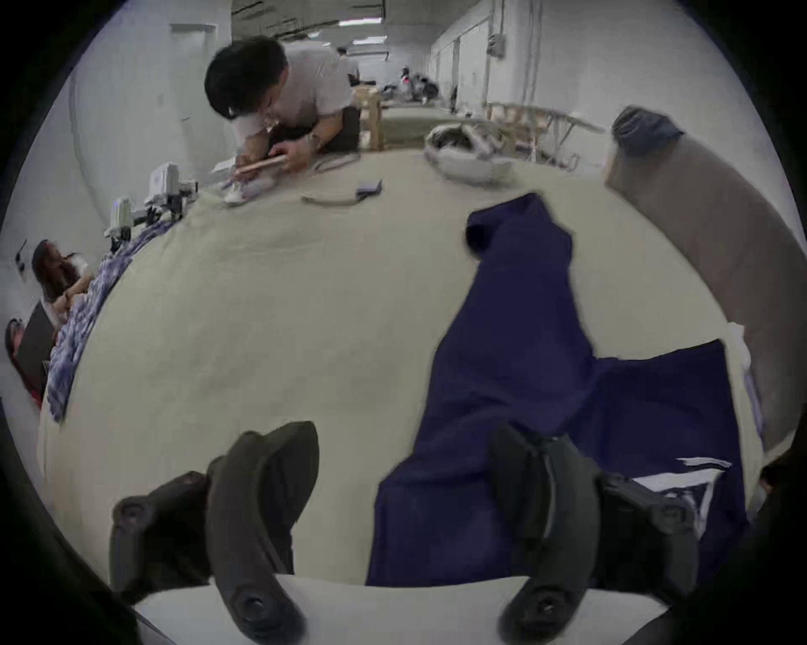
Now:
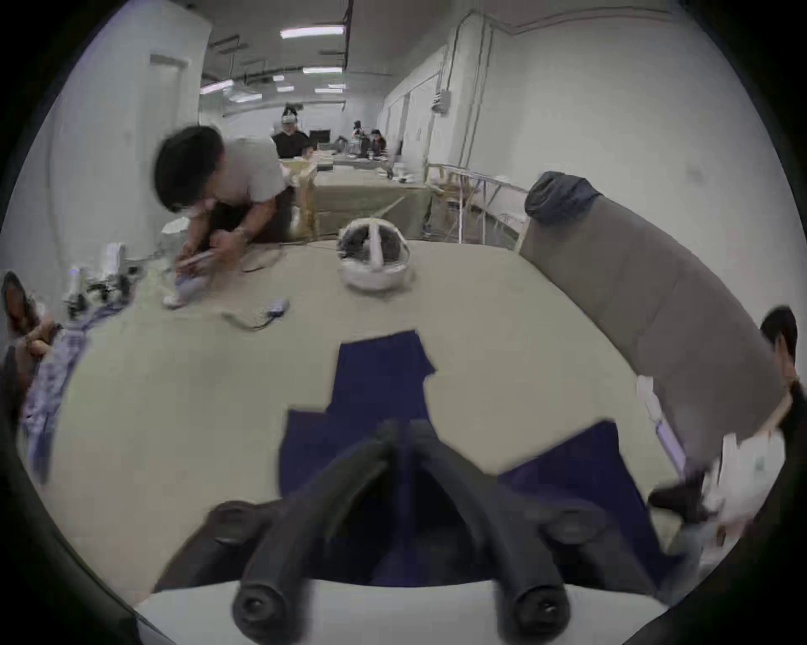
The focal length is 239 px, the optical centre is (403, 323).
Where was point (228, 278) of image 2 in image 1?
[299, 178]
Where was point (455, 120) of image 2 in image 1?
[514, 63]
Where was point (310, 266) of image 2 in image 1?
[396, 164]
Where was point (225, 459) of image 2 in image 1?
[297, 344]
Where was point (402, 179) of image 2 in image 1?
[468, 114]
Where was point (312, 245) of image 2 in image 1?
[392, 152]
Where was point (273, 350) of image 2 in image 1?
[369, 222]
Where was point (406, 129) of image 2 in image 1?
[460, 74]
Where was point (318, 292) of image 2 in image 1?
[413, 180]
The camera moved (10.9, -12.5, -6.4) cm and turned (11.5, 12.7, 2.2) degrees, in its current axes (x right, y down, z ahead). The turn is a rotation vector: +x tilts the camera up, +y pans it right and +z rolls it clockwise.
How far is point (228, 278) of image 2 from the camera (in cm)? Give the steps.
Match in image 1: (299, 178)
Lens distortion: too large to triangulate
Depth by eye ≈ 53.9 cm
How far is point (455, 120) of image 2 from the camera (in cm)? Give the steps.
Match in image 1: (514, 63)
Lens distortion: too large to triangulate
Depth by eye ≈ 248.9 cm
